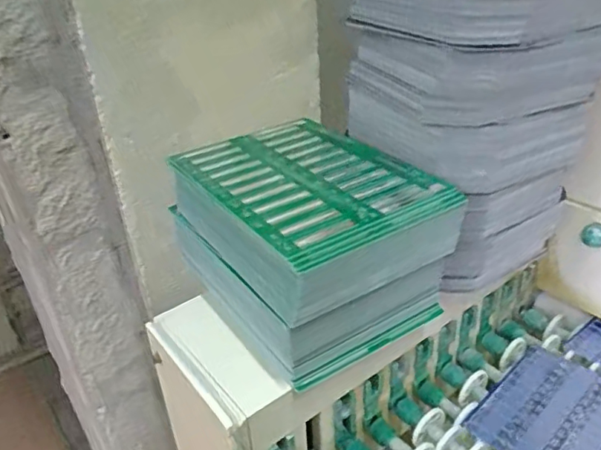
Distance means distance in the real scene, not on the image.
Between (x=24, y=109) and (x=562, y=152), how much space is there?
56.5cm

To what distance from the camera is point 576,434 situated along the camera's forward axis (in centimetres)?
47.9

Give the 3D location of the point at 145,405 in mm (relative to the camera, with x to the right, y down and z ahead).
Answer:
(-264, 307, 894)

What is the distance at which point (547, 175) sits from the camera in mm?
480

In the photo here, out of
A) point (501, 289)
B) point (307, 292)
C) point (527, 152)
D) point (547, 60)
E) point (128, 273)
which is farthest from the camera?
point (128, 273)

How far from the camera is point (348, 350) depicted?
437 mm

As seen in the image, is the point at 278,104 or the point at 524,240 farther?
the point at 278,104

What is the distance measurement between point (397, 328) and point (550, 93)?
0.724 feet

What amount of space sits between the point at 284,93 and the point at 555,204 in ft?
1.433

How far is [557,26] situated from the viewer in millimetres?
383

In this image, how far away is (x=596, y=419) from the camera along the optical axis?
492 millimetres

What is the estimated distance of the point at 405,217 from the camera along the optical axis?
0.393 meters

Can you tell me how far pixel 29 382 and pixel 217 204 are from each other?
1.925 m

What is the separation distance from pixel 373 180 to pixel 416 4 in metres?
0.136

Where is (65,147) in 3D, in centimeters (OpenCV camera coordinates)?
(-29.2, -9.6, 64.9)

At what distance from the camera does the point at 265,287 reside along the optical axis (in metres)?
0.386

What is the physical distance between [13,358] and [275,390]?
2070 mm

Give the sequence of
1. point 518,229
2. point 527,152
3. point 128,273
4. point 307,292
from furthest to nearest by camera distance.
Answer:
1. point 128,273
2. point 518,229
3. point 527,152
4. point 307,292

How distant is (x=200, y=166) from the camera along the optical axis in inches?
19.52

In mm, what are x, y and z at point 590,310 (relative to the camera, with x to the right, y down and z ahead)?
(319, 95, 604)

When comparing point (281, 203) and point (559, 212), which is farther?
point (559, 212)

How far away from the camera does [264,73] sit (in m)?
0.786

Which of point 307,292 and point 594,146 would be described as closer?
point 307,292
